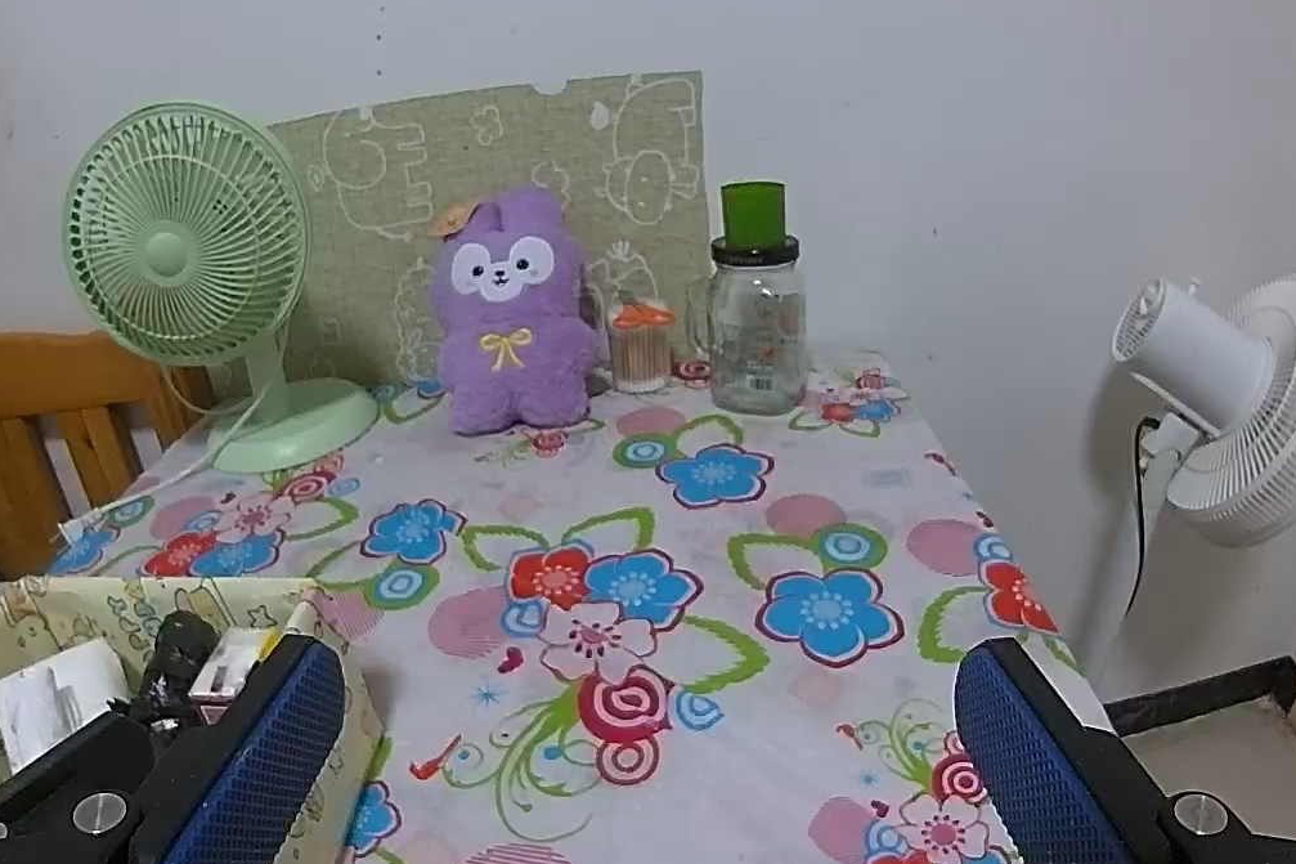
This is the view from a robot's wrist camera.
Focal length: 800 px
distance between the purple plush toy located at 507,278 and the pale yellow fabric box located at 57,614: 17.7 inches
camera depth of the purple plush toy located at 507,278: 26.1 inches
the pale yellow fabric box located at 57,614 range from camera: 12.8 inches
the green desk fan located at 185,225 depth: 20.0 inches
